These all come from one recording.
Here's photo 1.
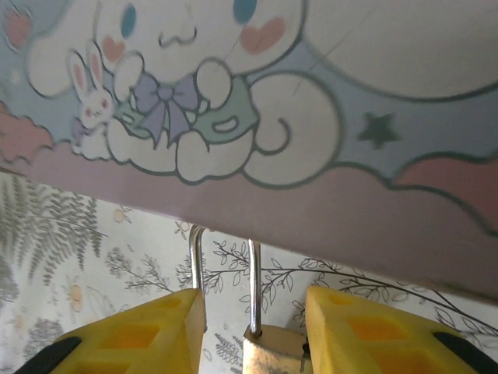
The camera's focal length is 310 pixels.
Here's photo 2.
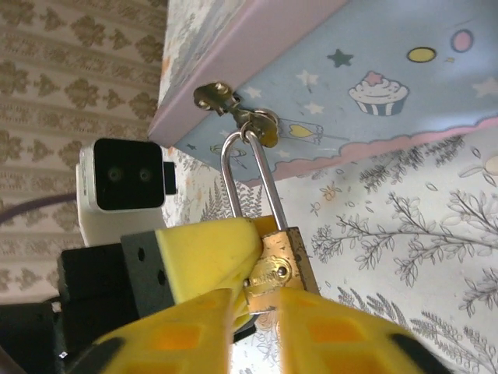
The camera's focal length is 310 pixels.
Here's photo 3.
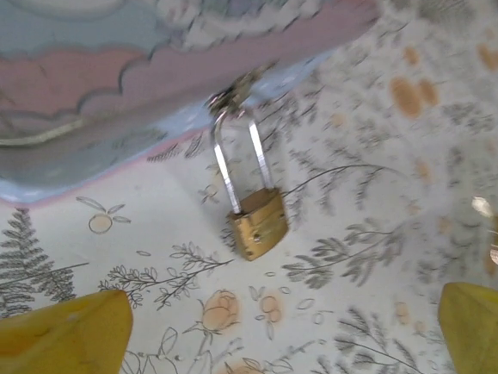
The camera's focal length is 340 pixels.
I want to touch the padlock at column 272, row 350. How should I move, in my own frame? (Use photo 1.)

Right: 0.007 m, down: 0.032 m and forward: 0.007 m

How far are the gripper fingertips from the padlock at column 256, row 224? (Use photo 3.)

0.065 m

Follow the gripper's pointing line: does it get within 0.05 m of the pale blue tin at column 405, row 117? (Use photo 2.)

No

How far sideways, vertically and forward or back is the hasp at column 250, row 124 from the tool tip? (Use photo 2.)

Left: 0.001 m, up: 0.043 m and forward: 0.051 m

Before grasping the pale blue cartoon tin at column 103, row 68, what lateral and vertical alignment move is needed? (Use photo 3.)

Left: 0.045 m and up: 0.061 m

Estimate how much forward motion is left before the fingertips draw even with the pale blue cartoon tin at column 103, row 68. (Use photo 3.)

0.016 m

